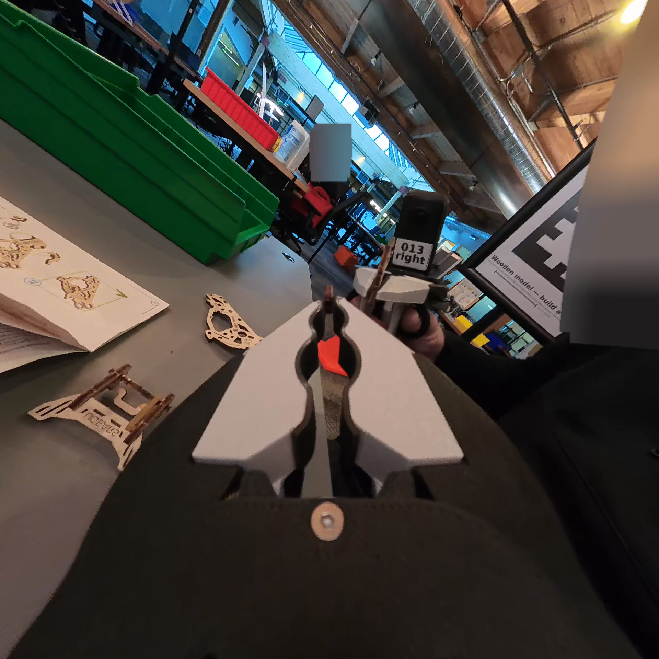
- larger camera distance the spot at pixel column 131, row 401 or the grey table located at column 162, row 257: The grey table located at column 162, row 257.
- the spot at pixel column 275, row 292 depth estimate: 461 millimetres.
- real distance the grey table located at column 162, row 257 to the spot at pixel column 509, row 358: 461 millimetres.
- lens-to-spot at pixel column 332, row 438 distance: 1349 millimetres.
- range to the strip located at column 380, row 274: 179 millimetres.
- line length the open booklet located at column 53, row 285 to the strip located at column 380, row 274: 228 millimetres.
